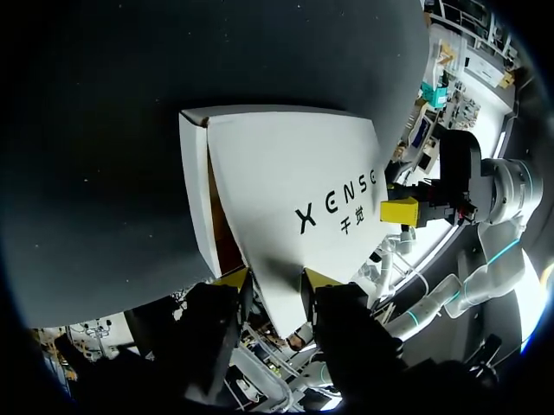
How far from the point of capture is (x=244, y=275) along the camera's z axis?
0.096 meters

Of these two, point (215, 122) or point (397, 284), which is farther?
point (397, 284)

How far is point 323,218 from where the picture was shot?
0.132 meters

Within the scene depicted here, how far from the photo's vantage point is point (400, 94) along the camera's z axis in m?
0.299

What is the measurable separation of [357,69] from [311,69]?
9.0 cm

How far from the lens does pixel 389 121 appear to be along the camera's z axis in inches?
13.41

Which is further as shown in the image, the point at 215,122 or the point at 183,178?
the point at 183,178

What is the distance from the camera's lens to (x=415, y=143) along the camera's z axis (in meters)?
2.987

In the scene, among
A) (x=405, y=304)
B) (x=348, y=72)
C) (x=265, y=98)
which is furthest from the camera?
(x=405, y=304)

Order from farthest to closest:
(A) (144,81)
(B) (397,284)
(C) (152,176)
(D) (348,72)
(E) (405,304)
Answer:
(B) (397,284) → (E) (405,304) → (D) (348,72) → (C) (152,176) → (A) (144,81)

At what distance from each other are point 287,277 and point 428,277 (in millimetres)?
5300

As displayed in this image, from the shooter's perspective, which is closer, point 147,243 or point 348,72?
point 147,243

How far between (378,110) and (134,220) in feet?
1.256

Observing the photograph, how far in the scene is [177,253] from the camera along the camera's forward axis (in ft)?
0.528

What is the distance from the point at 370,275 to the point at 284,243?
1693 millimetres

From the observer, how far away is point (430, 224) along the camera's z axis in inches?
129.59

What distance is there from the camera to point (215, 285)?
81 millimetres

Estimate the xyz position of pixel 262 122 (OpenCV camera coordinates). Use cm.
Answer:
(-0.8, -4.3, 9.0)

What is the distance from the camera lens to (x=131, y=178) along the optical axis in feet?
0.299

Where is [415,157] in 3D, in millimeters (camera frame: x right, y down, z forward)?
(2939, -978, 3019)

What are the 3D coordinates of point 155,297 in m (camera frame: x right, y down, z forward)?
(-0.157, 0.121, 0.171)

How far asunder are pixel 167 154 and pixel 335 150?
0.123 metres

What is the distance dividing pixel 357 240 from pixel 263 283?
0.375 feet
